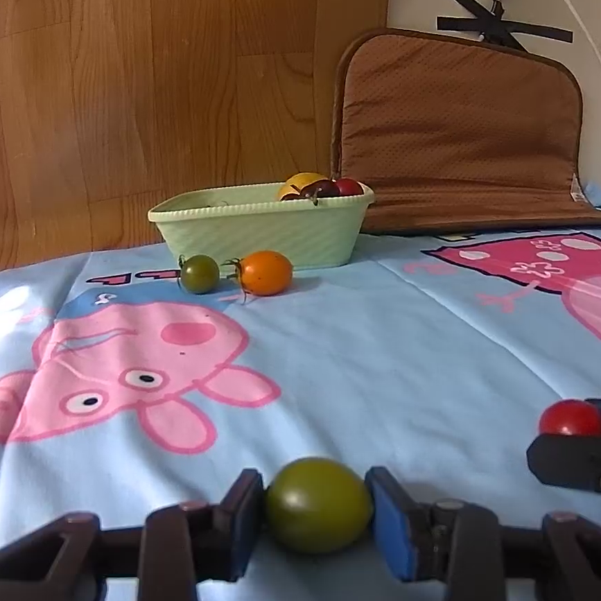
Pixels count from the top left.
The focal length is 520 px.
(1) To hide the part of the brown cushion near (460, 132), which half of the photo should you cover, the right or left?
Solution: right
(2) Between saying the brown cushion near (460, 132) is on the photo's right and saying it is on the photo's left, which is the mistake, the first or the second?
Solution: the second
